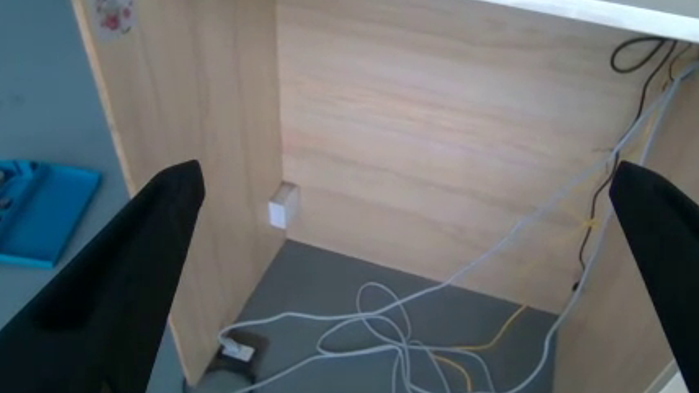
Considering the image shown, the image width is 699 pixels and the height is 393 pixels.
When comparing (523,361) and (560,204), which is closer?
(560,204)

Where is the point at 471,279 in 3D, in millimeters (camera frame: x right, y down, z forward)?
(311, 212, 1348)

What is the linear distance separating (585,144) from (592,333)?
14.32 inches

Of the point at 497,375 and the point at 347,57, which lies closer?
the point at 347,57

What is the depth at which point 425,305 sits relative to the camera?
1.331 meters

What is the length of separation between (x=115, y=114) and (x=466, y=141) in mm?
667

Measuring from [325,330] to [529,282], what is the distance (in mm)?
504

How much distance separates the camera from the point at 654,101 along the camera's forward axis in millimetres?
916

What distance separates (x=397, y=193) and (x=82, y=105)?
43.25 inches

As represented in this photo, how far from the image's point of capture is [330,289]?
4.457ft

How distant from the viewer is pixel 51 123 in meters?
1.676

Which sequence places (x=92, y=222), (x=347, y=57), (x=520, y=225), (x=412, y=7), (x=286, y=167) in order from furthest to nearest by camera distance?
1. (x=92, y=222)
2. (x=286, y=167)
3. (x=520, y=225)
4. (x=347, y=57)
5. (x=412, y=7)

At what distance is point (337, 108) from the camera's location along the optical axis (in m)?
1.149

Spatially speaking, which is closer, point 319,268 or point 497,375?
point 497,375

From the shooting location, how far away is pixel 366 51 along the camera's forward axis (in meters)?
1.047

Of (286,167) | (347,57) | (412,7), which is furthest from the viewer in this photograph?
(286,167)

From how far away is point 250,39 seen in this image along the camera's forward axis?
0.989 meters

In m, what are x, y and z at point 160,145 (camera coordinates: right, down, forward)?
(-0.281, -0.075, 0.834)

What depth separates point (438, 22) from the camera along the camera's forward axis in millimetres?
967

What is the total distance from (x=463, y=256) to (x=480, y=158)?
29.5 cm

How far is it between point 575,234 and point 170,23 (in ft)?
2.943

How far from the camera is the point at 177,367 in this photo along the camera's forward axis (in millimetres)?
1211

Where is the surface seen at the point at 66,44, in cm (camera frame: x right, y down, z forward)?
(-98.1, -52.8, 193.8)
